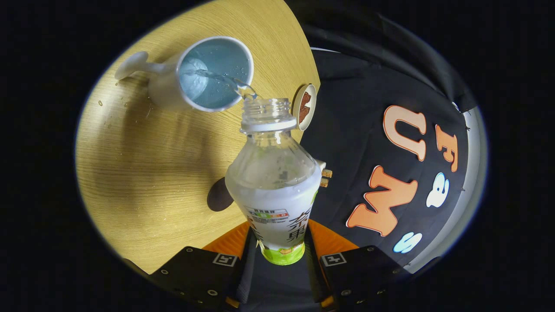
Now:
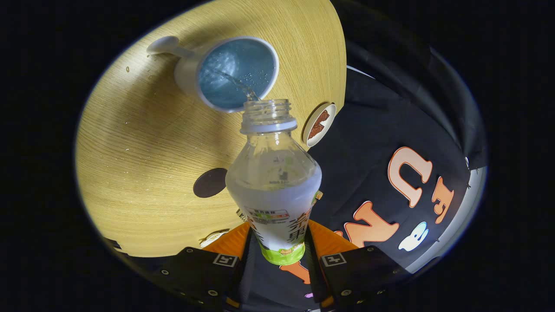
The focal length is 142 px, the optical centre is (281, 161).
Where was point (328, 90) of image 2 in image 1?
[301, 73]
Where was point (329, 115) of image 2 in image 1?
[310, 96]
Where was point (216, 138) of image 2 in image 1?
[213, 146]
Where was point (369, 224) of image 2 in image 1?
[388, 189]
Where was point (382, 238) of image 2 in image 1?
[406, 200]
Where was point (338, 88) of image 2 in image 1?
[310, 69]
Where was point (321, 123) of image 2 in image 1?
[306, 105]
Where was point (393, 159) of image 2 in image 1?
[386, 119]
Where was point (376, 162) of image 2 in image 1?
[370, 126]
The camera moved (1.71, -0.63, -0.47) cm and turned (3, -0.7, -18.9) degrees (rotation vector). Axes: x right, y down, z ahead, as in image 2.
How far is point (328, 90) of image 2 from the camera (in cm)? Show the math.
In image 1: (301, 73)
Lens distortion: too large to triangulate
Estimated depth: about 43.4 cm
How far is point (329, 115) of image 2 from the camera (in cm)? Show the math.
In image 1: (310, 96)
Lens distortion: too large to triangulate
Estimated depth: about 51.9 cm
